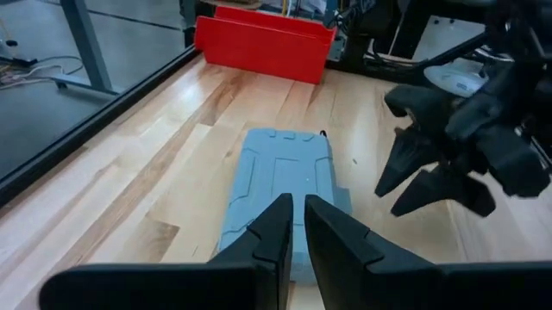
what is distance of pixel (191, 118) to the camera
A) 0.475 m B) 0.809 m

A)

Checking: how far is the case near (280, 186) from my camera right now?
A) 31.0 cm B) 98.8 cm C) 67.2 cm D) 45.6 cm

A)

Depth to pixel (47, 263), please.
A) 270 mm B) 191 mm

A)

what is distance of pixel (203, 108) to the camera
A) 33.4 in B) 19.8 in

B)

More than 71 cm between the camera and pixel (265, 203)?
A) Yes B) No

B)

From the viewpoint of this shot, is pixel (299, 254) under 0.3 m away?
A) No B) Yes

B)

